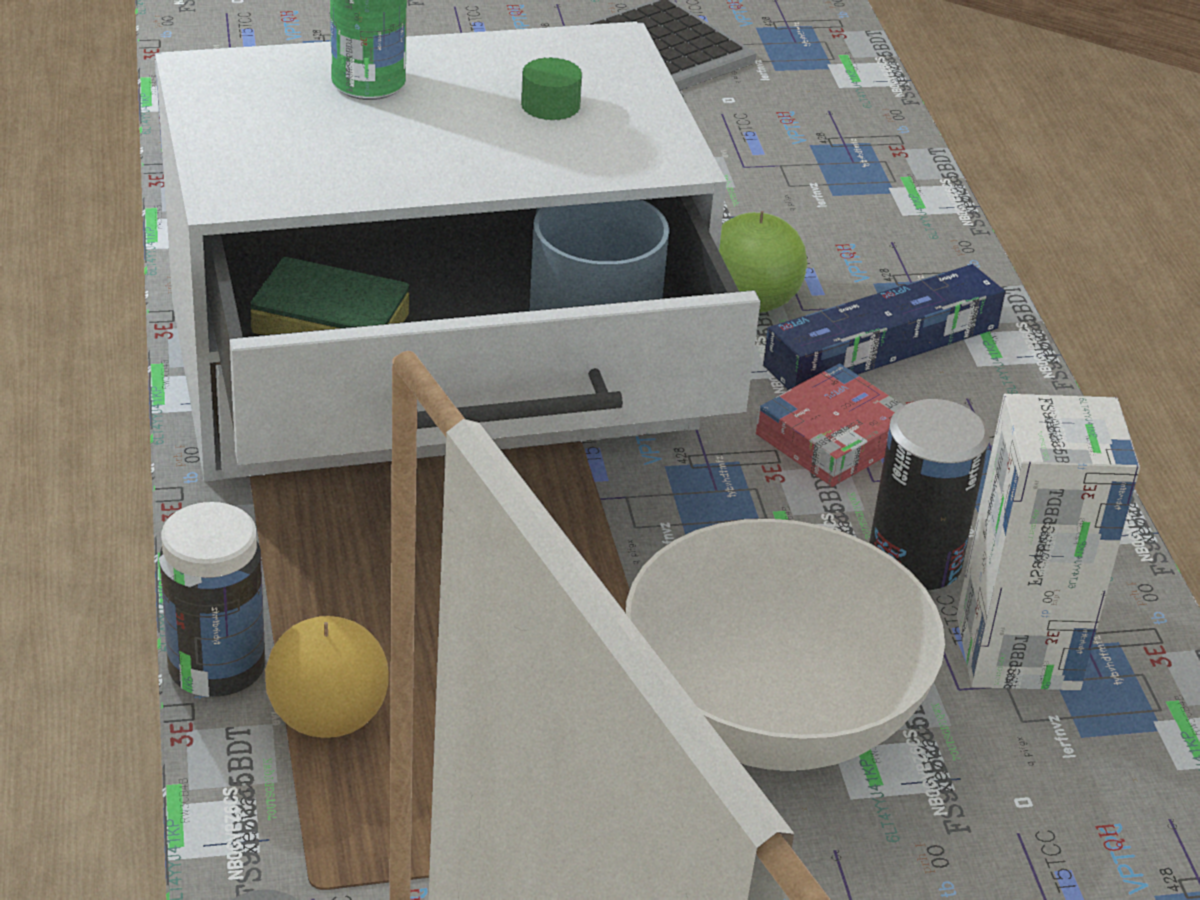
What's the depth of the point at column 561, row 13 in this frame in m?
=> about 2.19m
Can you tell if the can seen at column 930, row 489 is closer to the camera than the box seen at column 885, row 326?
=> yes
In this picture, how far from the camera is the jar seen at column 212, row 599 in m?
=> about 1.40m
What's the distance from my viewpoint to the point at column 658, row 415 in m?
=> about 1.52m
Check whether the distance from the camera to the point at column 1170, row 144 exceeds 2m.
=> yes
which of the point at column 42, row 540 and the bowl seen at column 790, row 638 does the camera see from farther away
=> the point at column 42, row 540
Is the point at column 681, row 532 further back in the scene than the point at column 26, row 395?
=> no
Checking: how far is the point at column 756, row 470 from my camera right now in m?
=> about 1.67m
